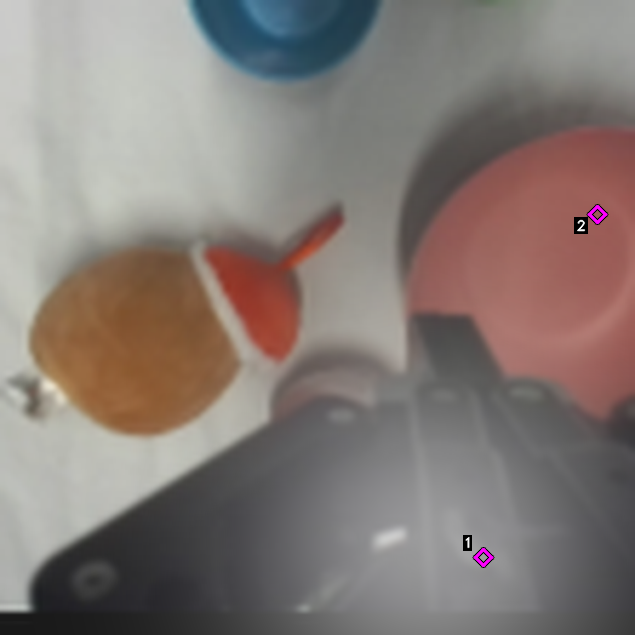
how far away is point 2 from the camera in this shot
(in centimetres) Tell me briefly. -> Point 2 has a depth from the camera of 37.2 cm.
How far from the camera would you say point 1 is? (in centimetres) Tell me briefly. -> The camera's distance to point 1 comes out to 7.9 cm.
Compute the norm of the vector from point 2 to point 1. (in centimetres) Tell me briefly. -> As the crow flies, point 2 to point 1 is 33.3 cm.
